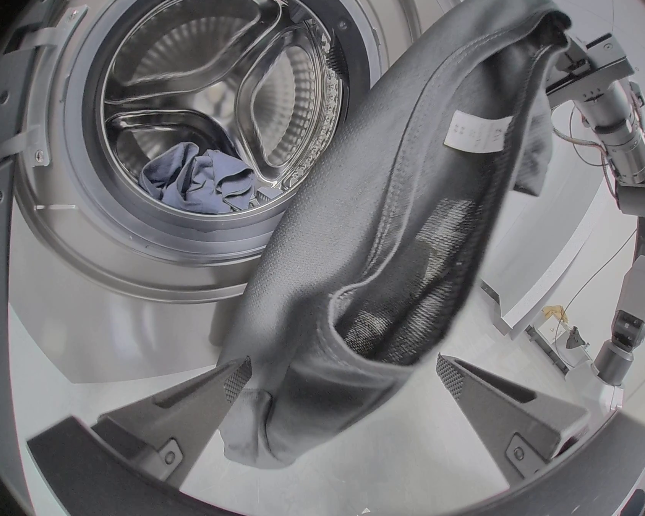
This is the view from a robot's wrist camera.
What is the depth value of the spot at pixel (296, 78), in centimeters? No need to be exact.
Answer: It's roughly 36 cm from the lens.
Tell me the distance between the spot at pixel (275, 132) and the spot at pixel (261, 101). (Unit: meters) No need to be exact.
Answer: I'd say 0.09 m.
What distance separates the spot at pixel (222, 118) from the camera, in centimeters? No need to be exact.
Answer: The camera is 34 cm from the spot at pixel (222, 118).
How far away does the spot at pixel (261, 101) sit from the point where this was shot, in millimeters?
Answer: About 359 mm from the camera.
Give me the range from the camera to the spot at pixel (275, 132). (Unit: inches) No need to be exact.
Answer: Approximately 17 in.
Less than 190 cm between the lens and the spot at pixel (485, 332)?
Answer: yes
